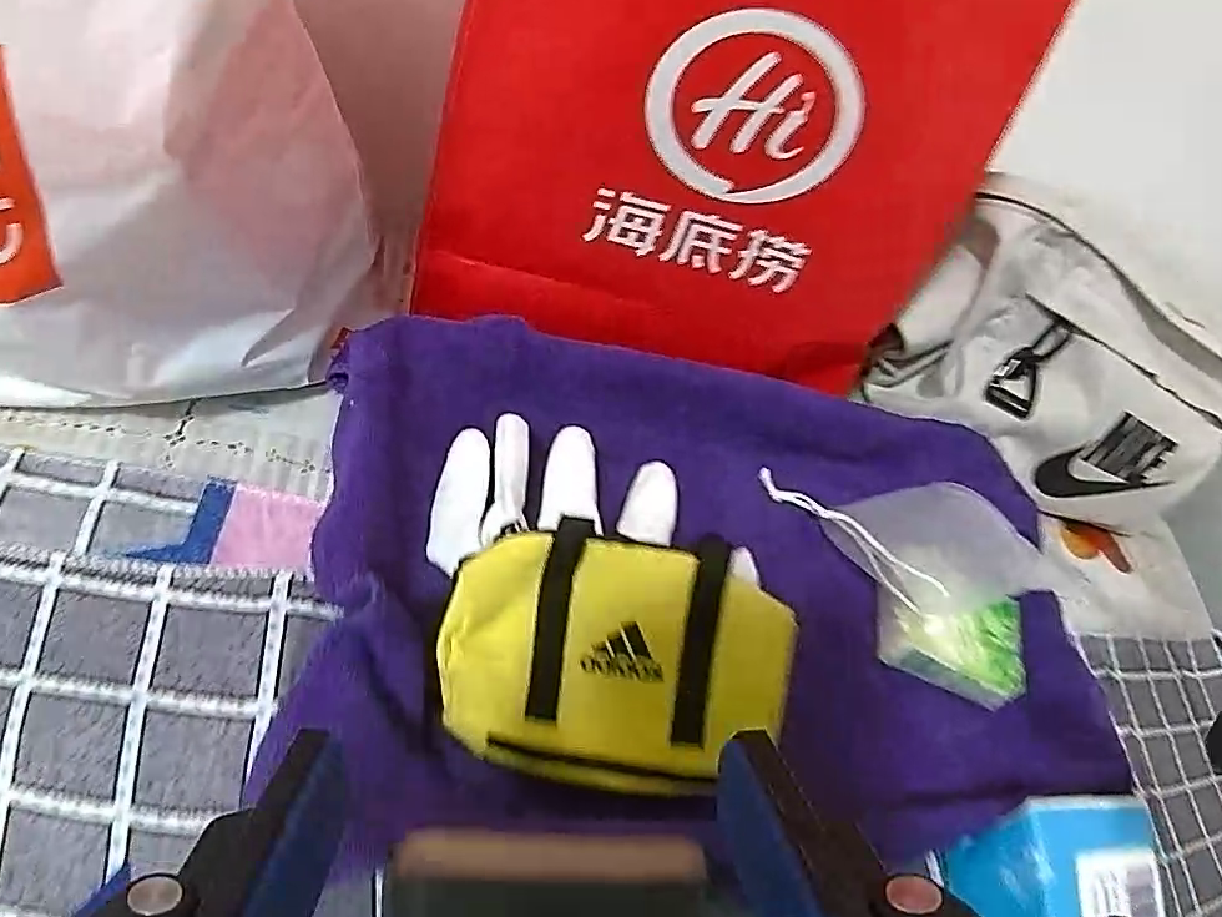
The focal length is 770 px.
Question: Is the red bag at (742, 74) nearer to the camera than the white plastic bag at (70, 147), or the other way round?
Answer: It looks like the white plastic bag is nearer.

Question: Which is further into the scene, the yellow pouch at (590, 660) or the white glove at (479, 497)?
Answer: The white glove is further away.

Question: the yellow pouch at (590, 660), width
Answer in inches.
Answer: About 4.2 inches across.

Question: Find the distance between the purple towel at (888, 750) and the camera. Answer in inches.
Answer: Depth: 11.2 inches.

